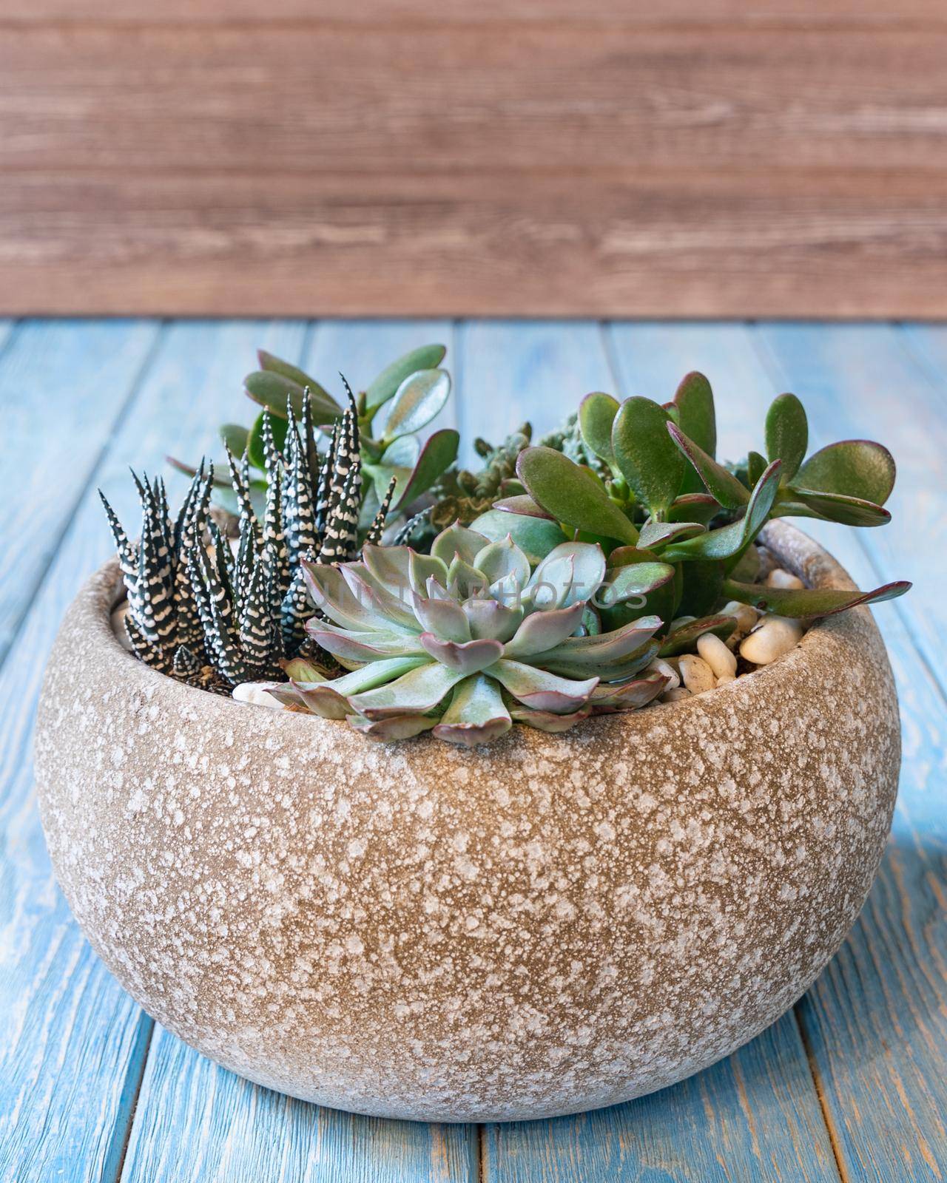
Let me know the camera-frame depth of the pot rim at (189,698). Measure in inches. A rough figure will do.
17
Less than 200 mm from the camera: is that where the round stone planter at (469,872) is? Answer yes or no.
No.
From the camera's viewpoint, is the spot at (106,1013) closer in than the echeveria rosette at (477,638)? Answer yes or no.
No.
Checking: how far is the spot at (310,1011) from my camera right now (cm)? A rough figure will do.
43
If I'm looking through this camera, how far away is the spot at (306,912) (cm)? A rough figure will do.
42
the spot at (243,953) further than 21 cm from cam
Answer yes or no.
Yes.
